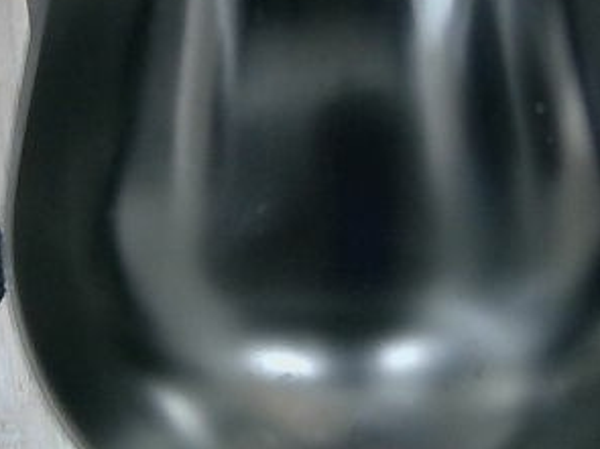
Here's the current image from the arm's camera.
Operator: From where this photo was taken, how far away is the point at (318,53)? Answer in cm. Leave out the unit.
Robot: 14.0
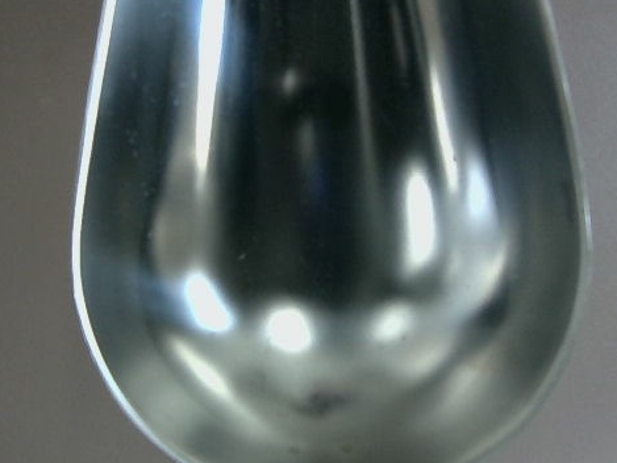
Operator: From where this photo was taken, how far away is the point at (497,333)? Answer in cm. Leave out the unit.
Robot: 15.1
